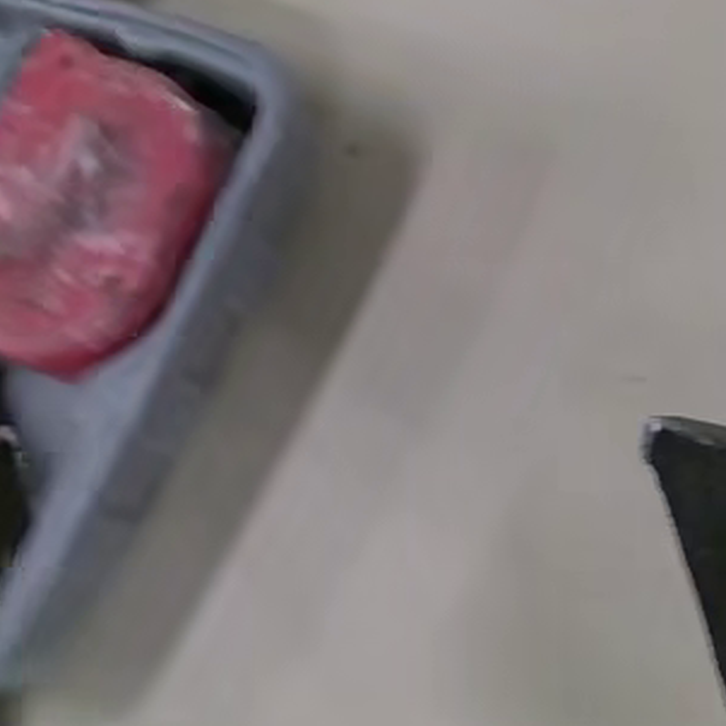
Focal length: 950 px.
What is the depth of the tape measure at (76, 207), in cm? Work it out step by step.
Actual size ~ 5.5 cm
Edges: (2, 356), (146, 68)
Apparent size = sqrt((146 - 2)**2 + (356 - 68)**2) = 322 px
Distance from the camera = focal length * actual size / apparent size = 950 * 5.5 / 322 = 16.2 cm
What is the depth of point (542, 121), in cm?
14.3
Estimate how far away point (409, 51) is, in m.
0.154
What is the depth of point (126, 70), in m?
0.161
